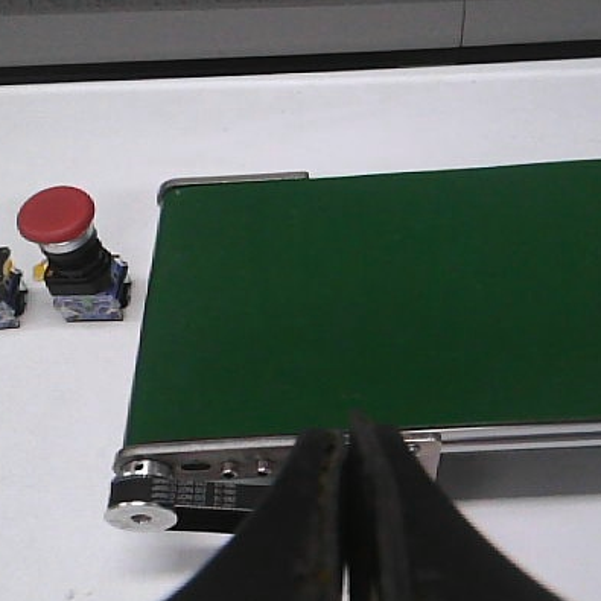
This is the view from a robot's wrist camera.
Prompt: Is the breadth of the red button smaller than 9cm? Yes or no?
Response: Yes

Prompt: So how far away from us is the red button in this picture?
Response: 37.5cm

